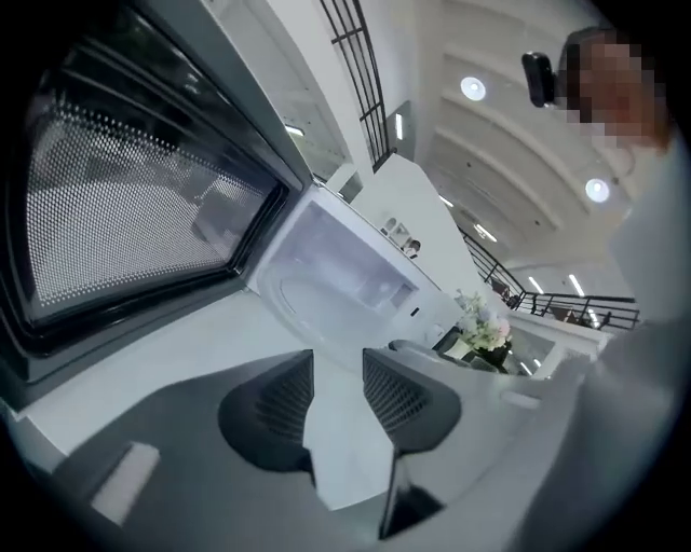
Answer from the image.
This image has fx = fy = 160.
I want to know how far the surface at (429, 248) is from the camera.
A. 5.0 meters
B. 2.8 meters
B

I want to know how far the surface at (402, 228) is from the camera.
A. 2.9 meters
B. 9.6 meters
C. 17.4 meters
D. 5.3 meters
A

I want to know how far the surface at (319, 125) is from the camera.
A. 7.7 meters
B. 4.2 meters
C. 2.3 meters
C

I want to know how far the surface at (438, 275) is from the camera.
A. 5.9 meters
B. 2.9 meters
C. 11.9 meters
B

I want to know how far the surface at (253, 268) is from the camera.
A. 0.1 meters
B. 0.3 meters
B

